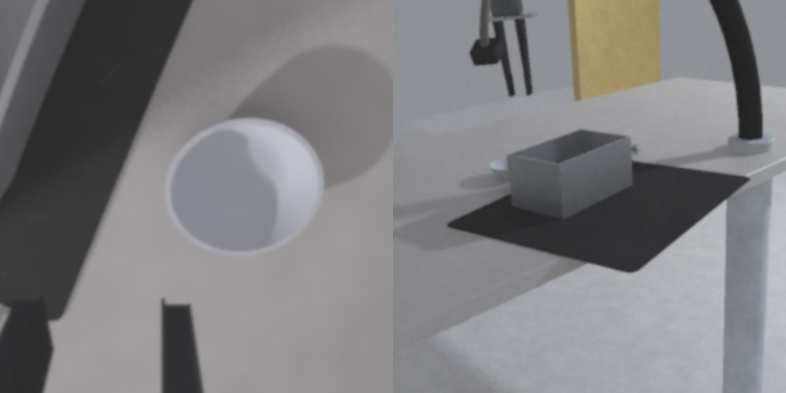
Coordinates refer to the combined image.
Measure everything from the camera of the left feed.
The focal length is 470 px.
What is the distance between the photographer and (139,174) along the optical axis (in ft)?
0.875

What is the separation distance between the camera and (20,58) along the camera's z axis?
141 mm

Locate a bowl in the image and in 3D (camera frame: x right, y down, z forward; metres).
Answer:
[244,186], at (0.027, -0.005, 0.267)

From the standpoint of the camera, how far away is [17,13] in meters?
0.210

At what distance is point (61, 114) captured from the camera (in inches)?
9.58
